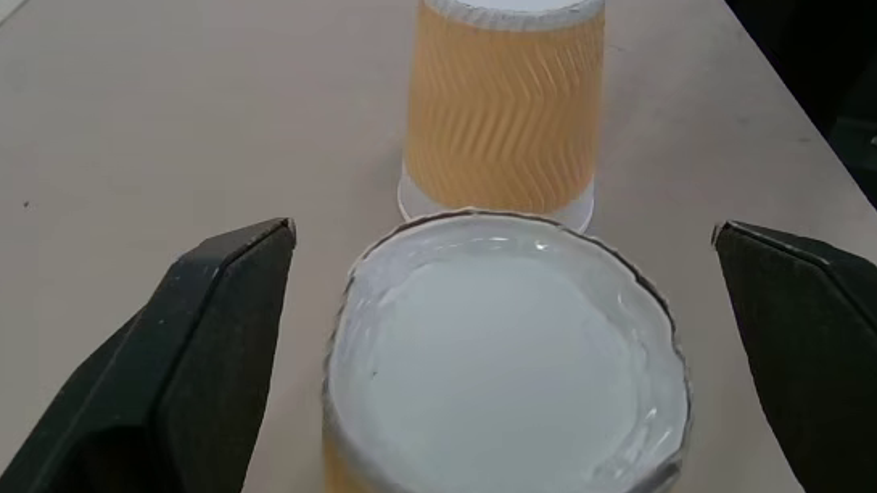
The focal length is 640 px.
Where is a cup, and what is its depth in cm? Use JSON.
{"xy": [506, 393], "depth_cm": 7.9}
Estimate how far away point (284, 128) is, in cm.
24.4
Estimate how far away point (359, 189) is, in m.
0.220
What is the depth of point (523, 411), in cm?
7.7
